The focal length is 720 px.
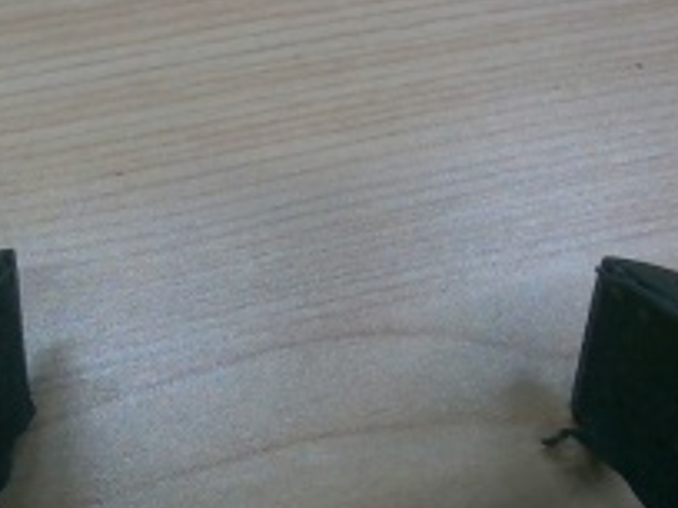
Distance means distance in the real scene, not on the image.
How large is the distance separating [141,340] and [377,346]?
1.65 inches

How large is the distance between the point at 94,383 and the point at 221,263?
1.24 inches

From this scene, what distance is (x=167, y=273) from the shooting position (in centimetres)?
13.0

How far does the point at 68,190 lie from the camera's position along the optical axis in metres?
0.134

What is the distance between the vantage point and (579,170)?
0.154 m

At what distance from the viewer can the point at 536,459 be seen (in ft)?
0.416

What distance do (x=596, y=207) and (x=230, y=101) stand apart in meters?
0.076

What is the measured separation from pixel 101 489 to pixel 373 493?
45mm

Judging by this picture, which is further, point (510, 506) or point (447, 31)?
point (447, 31)

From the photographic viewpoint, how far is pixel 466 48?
0.541ft

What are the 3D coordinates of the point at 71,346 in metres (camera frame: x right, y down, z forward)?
(-0.047, 0.016, 0.122)

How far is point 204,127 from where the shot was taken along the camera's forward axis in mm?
145

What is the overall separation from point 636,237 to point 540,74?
0.041 meters

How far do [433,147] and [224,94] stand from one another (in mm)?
44

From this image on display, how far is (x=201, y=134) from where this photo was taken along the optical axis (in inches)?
5.70

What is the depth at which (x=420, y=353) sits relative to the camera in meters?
0.132

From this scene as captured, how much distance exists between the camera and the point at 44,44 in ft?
0.489

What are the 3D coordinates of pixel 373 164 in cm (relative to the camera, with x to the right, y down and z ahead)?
(0.6, -1.8, 14.8)

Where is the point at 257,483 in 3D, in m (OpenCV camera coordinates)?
(-0.014, 0.038, 0.117)
